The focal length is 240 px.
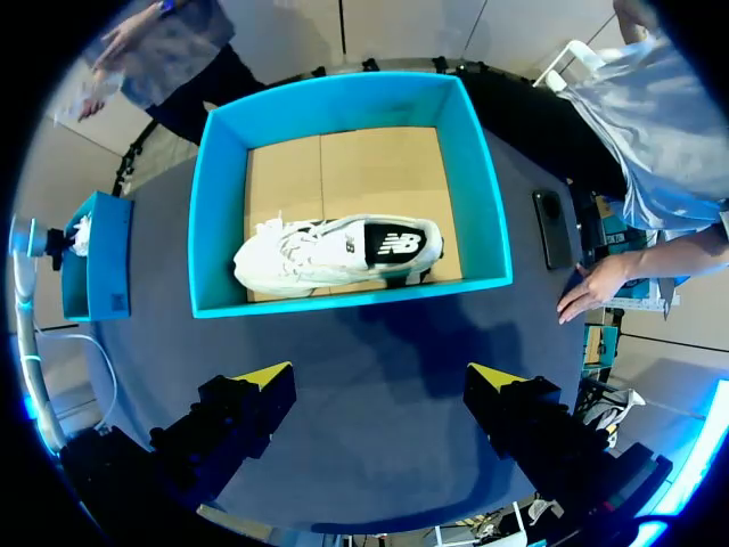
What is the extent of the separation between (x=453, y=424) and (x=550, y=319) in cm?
27.6

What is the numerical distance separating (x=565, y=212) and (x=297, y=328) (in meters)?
0.577

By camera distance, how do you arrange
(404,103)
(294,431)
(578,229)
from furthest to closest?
1. (578,229)
2. (294,431)
3. (404,103)

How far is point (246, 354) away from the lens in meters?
0.357

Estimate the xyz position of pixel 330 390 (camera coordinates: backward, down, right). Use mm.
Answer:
(-363, 183, -82)

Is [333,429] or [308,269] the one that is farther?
[333,429]

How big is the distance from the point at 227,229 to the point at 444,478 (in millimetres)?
623

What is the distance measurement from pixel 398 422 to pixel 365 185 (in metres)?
0.407

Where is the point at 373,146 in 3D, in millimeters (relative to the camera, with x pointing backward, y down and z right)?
(-368, -231, -13)

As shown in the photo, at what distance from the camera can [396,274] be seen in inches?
10.87

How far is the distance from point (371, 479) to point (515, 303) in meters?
0.444

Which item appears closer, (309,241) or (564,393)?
(309,241)

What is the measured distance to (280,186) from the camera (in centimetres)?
36.0

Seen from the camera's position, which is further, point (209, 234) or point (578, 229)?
point (578, 229)

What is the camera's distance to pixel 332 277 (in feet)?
0.922

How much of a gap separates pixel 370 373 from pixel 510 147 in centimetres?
51.1

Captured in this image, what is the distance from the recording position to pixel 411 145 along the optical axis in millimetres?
371

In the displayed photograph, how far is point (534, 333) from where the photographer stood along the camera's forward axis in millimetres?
382

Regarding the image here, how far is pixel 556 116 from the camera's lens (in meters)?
0.275

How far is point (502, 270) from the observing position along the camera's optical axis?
0.807 ft

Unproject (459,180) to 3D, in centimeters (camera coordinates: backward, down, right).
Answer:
(-32.7, -15.1, 11.9)

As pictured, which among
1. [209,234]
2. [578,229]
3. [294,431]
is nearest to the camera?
[209,234]

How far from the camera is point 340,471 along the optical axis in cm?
36.0
